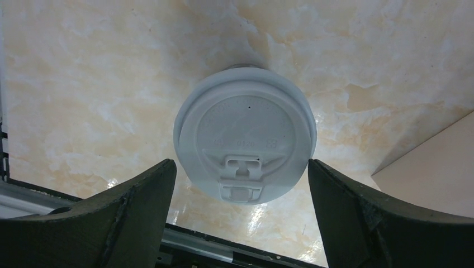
hand lateral shift for the white sip lid at (x=244, y=134):
right 2 millimeters
gripper advance to level with the white sip lid at (x=244, y=134):
9 millimeters
